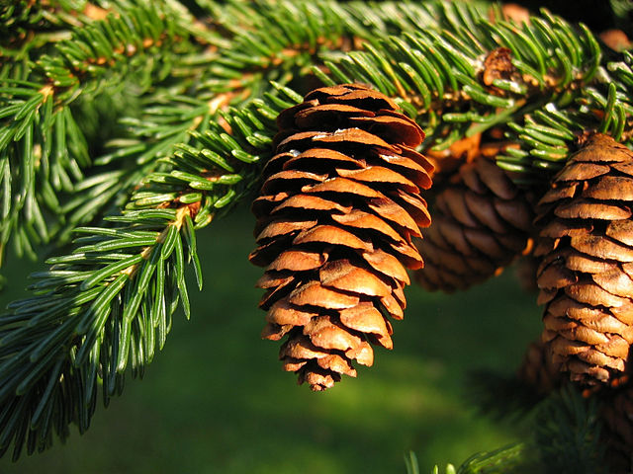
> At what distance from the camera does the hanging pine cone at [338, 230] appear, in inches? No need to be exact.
That's 4 in.
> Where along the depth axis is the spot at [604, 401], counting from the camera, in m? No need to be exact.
Depth: 0.14 m.
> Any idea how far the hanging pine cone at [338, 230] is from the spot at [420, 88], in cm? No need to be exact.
Roughly 4 cm.
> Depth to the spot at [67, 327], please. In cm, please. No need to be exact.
11 cm.
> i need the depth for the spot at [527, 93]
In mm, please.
Close to 130 mm.
